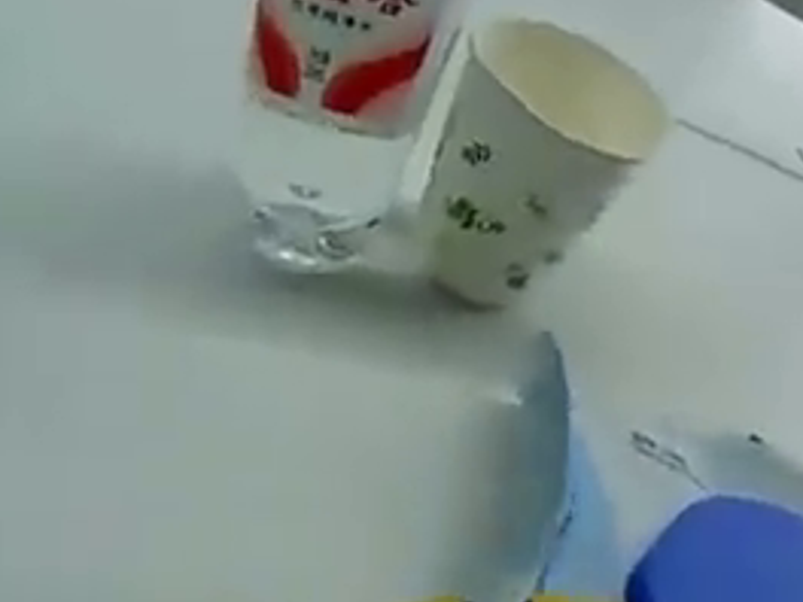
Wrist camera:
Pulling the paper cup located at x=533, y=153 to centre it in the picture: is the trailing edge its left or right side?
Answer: right
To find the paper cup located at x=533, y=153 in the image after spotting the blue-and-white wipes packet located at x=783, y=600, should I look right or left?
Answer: left
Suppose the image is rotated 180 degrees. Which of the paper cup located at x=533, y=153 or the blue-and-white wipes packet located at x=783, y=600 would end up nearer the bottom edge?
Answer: the paper cup
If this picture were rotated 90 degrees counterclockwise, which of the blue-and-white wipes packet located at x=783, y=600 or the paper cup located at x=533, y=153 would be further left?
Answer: the paper cup
